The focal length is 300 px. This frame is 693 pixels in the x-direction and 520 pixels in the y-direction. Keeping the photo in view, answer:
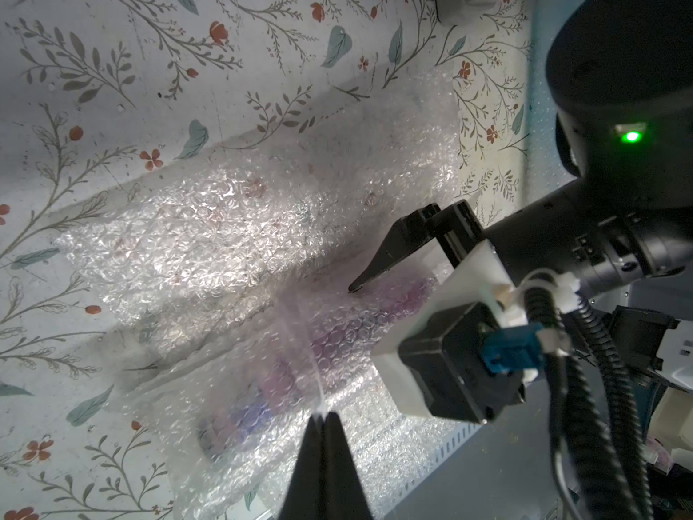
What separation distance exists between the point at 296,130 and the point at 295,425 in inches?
7.65

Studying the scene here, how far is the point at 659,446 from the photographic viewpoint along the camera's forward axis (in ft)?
2.37

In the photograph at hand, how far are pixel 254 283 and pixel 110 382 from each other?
0.367 ft

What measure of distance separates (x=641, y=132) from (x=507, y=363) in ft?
0.24

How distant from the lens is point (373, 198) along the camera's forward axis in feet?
0.91

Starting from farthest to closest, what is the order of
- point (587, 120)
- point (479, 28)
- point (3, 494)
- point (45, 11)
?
1. point (479, 28)
2. point (3, 494)
3. point (45, 11)
4. point (587, 120)

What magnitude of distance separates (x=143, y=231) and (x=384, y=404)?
0.29 metres

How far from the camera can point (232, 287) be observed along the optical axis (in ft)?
0.72

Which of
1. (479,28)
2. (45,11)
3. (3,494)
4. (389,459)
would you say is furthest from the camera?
(389,459)

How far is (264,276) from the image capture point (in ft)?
0.76

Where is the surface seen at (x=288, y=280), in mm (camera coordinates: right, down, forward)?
(-49, 16, 245)

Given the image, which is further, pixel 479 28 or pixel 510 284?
pixel 479 28

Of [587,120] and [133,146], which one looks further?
[133,146]

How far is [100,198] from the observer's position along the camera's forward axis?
16.7 centimetres

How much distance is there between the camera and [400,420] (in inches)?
14.07

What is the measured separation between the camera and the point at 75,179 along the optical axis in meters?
0.16

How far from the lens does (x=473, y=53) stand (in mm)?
311

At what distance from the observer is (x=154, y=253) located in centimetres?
18.6

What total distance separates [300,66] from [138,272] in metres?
0.18

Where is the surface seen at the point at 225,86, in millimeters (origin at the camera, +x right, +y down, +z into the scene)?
(-82, -109, 193)

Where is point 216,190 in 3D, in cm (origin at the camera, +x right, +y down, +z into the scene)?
(-9.1, -4.6, 20.2)

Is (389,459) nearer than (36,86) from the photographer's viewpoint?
No

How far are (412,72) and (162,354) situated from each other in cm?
29.9
